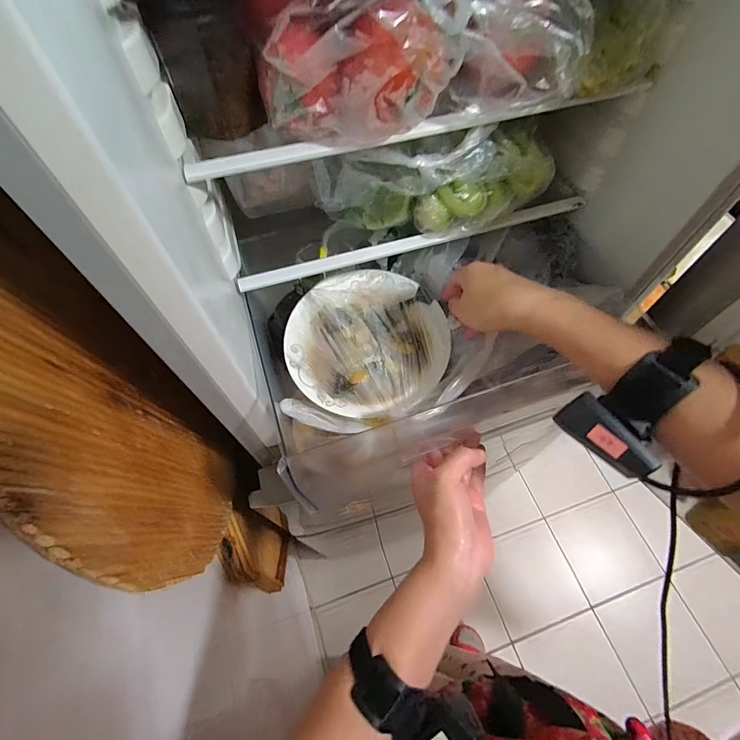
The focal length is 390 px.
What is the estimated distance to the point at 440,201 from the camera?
0.431m

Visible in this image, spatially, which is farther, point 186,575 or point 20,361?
point 186,575

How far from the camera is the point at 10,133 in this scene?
0.162 metres

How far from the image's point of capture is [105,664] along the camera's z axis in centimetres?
31.8

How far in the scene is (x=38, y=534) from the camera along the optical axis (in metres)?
0.257

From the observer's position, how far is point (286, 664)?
2.709 ft

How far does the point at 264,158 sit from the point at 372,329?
0.693 feet

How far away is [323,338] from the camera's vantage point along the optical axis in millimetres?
467

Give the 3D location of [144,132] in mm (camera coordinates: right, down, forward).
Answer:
(-143, -150, 247)

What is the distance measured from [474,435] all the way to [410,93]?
12.55 inches

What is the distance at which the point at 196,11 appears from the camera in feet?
0.878

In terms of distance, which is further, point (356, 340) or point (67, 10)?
point (356, 340)

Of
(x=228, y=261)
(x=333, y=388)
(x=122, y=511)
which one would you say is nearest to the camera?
(x=122, y=511)

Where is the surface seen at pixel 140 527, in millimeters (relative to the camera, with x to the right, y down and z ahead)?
(-211, 145, 359)

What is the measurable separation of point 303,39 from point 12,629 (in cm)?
44.7

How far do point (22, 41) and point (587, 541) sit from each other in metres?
1.614

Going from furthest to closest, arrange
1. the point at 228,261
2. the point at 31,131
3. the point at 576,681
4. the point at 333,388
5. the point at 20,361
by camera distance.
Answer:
the point at 576,681, the point at 333,388, the point at 228,261, the point at 20,361, the point at 31,131

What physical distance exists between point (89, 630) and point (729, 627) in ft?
5.467

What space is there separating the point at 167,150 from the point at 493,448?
1.441 metres

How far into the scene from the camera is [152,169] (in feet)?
0.814

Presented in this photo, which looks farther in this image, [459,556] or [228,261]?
[228,261]

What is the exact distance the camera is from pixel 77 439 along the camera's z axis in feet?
1.039

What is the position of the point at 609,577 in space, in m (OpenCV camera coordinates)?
(0.776, 0.671, 1.264)
